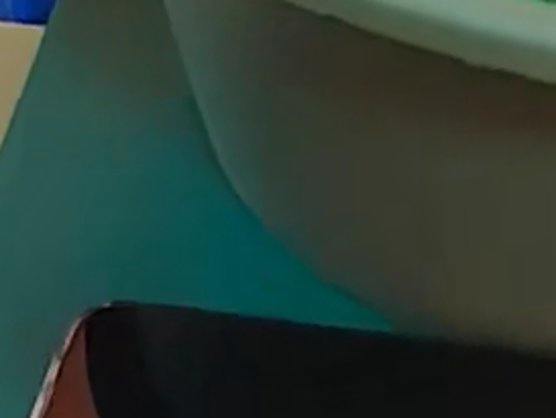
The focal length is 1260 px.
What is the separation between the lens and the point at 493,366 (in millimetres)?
338

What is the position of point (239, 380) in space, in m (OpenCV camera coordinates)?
(-0.011, 0.048, 0.354)

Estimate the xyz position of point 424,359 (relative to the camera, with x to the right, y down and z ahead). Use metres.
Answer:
(0.040, 0.041, 0.340)

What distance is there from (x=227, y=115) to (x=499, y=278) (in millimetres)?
78

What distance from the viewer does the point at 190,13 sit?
27.7 centimetres

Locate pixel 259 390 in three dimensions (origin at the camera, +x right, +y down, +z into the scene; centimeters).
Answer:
(-0.5, 5.1, 35.5)

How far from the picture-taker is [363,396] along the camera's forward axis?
35.2 cm

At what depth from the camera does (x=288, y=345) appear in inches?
13.53

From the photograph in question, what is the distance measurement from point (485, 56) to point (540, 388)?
0.460 ft

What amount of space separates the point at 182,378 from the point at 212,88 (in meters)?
0.10

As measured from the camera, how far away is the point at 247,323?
340 mm

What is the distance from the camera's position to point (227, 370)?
0.35m

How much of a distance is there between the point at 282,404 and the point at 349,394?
0.066 feet

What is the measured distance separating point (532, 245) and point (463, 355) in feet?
0.17

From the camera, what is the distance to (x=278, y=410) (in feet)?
1.18

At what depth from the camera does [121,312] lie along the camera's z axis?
34.3 centimetres

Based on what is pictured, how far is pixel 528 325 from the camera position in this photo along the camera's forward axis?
1.060ft
